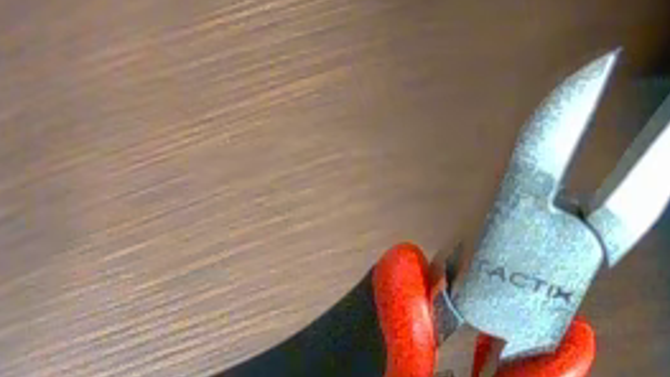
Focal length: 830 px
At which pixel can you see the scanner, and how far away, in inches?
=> no scanner visible
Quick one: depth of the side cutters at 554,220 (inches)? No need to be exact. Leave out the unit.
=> 3
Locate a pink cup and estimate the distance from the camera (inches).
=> no pink cup in view
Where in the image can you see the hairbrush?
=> no hairbrush visible
